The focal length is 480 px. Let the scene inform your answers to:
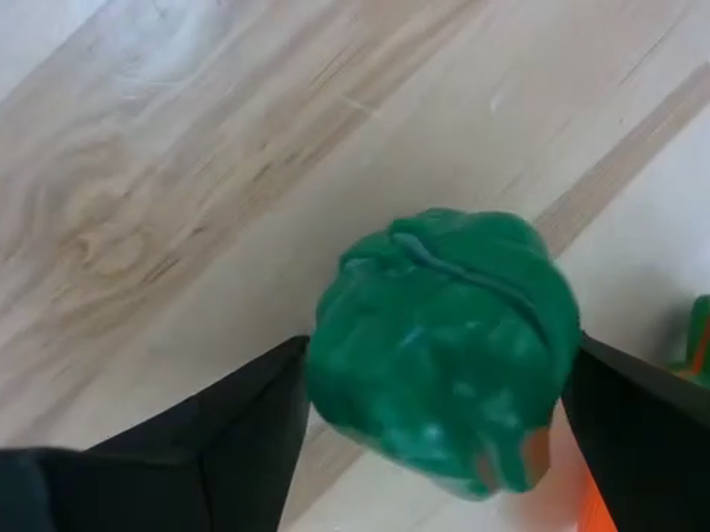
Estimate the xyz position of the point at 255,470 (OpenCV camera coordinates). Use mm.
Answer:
(-15, 32, 75)

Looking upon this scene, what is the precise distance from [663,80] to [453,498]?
118mm

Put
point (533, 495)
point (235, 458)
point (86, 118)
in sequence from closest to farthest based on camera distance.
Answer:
1. point (235, 458)
2. point (86, 118)
3. point (533, 495)

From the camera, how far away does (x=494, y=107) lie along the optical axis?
10.4cm

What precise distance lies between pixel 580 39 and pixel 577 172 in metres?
0.03

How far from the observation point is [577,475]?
0.13 metres

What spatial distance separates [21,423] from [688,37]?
0.17 metres

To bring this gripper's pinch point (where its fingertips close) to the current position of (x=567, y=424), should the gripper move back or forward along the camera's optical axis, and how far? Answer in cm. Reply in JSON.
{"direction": "forward", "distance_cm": 1.9}

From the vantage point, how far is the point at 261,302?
108 millimetres

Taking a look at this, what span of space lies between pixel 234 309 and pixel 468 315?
0.05 m

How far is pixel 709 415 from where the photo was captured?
0.06 m

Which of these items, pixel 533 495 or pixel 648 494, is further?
pixel 533 495

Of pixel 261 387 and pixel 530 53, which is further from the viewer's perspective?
pixel 530 53

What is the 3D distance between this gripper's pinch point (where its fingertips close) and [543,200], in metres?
0.04

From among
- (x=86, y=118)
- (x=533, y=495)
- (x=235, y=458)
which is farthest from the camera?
(x=533, y=495)

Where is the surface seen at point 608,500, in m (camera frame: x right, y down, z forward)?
(0.045, 0.042, 0.082)

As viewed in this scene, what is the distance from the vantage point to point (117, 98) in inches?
3.71

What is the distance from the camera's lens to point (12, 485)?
0.04 meters

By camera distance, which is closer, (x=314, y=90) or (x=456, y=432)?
(x=456, y=432)

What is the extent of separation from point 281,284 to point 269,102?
38 millimetres

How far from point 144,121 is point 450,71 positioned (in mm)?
63

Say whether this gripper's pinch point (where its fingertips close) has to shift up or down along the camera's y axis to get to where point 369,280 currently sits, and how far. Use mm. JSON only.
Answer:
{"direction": "up", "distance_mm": 18}

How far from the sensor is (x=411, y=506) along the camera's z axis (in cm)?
12.7

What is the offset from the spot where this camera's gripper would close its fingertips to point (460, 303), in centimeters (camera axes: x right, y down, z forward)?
(0.0, -1.4, -2.9)

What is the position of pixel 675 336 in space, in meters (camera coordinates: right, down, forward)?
(0.088, 0.019, 0.125)

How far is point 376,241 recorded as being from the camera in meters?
0.10

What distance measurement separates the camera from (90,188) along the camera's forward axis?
0.10m
